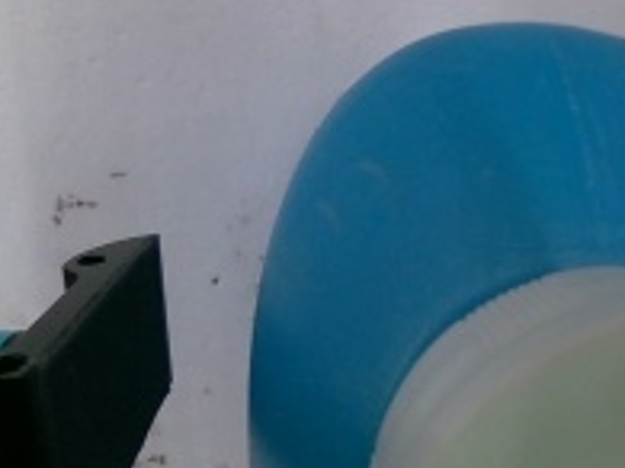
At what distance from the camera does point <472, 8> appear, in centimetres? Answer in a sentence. I'd say 21.4 centimetres.
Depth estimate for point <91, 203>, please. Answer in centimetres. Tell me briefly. Roughly 22.3 centimetres.
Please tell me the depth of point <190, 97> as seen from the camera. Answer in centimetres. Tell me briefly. Approximately 21.8 centimetres.
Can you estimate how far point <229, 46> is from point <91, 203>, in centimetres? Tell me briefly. Close to 6.5 centimetres.
